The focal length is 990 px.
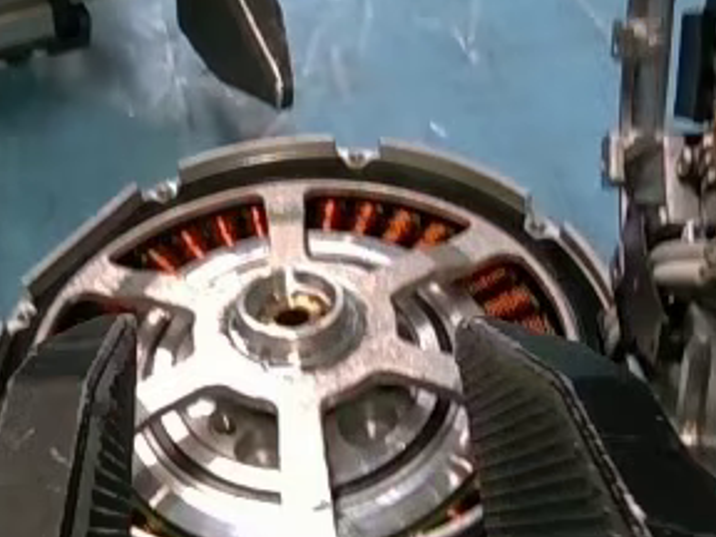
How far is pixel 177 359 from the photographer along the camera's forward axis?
0.140m

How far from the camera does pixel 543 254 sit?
15.0cm

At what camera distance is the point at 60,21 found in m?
0.236

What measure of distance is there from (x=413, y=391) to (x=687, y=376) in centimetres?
3.8

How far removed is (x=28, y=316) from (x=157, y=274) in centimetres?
2.0

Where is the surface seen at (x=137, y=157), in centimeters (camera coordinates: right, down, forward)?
(-5.3, -2.6, 23.1)

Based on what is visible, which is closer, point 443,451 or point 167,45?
point 443,451

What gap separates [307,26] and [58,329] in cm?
15.4

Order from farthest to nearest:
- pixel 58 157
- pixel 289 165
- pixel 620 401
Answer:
pixel 58 157, pixel 289 165, pixel 620 401

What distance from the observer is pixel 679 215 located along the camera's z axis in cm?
12.1

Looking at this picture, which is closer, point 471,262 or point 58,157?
point 471,262

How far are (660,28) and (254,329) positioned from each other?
65mm

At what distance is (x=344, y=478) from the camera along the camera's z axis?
0.429 ft

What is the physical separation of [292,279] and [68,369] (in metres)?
0.071

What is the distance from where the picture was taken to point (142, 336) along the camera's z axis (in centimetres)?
13.7

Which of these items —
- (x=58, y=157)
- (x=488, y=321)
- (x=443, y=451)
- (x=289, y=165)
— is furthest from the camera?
(x=58, y=157)

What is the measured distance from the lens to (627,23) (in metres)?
0.130

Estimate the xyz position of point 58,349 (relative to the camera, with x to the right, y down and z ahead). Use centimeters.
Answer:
(-2.7, 0.7, 8.5)

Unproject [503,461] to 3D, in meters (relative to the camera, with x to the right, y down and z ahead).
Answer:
(0.013, 0.017, 0.091)

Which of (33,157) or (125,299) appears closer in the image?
(125,299)

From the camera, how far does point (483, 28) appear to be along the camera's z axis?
10.37 inches

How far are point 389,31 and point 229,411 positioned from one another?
0.156 m

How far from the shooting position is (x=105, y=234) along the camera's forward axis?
154 mm
